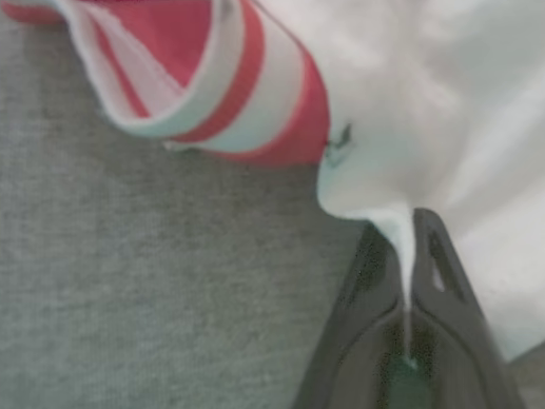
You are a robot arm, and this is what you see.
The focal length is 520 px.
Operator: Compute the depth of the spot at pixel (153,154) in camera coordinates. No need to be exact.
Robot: 10 cm.
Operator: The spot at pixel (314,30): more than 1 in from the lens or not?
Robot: yes
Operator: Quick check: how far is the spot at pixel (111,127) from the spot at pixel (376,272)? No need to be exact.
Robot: About 6 cm.
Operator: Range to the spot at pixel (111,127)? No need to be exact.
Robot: Close to 11 cm.
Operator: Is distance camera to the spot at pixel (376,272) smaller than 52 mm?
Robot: no
